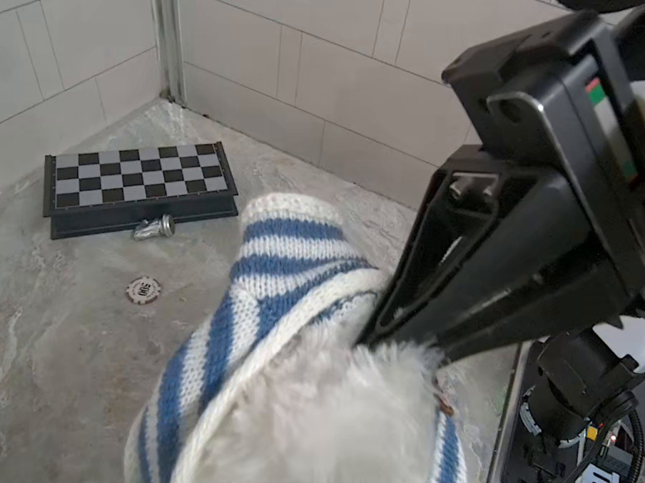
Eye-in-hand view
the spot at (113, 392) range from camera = 50.5cm
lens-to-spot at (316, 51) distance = 78.8cm
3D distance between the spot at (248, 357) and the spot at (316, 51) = 70.9cm
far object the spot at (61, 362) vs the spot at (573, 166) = the spot at (61, 362)
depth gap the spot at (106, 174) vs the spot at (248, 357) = 52.9cm
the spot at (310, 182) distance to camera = 79.3cm
